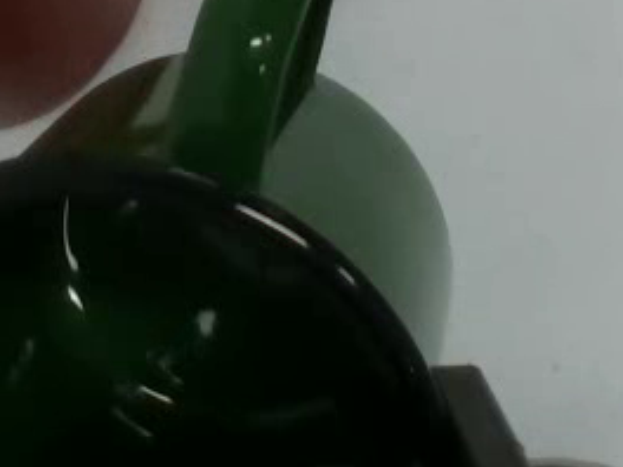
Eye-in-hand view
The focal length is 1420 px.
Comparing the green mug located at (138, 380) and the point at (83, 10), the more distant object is the point at (83, 10).
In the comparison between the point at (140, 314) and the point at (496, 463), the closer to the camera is the point at (496, 463).
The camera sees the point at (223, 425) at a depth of 0.233 meters.
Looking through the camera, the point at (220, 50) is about 0.186 meters away.
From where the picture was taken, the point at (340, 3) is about 0.343 meters away.
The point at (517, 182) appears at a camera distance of 0.330 meters.
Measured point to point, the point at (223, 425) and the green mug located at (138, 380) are 0.016 meters apart.
